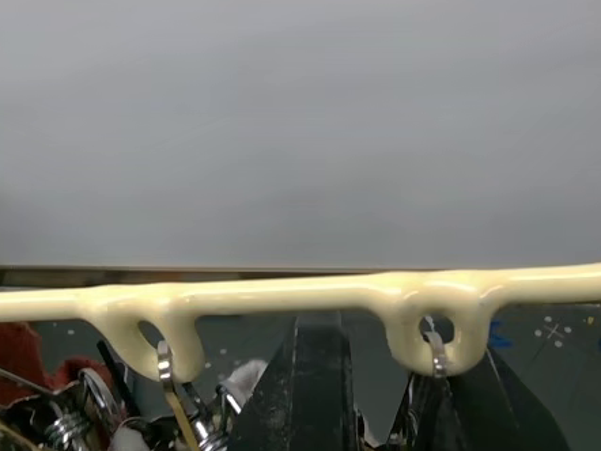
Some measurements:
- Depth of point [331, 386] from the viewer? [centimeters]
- 7.0 centimeters
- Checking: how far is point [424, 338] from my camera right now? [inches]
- 2.9 inches
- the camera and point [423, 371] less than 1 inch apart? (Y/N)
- N
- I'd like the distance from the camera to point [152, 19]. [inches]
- 32.3 inches
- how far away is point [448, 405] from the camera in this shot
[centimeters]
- 6.8 centimeters
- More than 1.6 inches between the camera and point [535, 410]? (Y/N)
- Y
